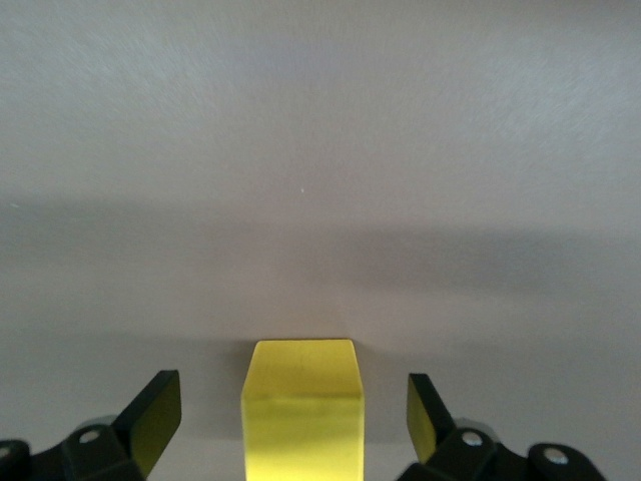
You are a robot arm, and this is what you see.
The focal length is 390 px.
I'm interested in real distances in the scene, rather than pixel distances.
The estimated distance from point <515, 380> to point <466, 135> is 13.5 cm.
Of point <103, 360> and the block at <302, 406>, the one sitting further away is point <103, 360>.
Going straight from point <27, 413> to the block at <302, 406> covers 16.5 cm.
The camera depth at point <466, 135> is 18.2 cm.
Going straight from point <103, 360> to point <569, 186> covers 25.3 cm.
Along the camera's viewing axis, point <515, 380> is 21.1 cm out.
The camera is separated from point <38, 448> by 21.5 cm.
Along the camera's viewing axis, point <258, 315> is 20.0 cm out.
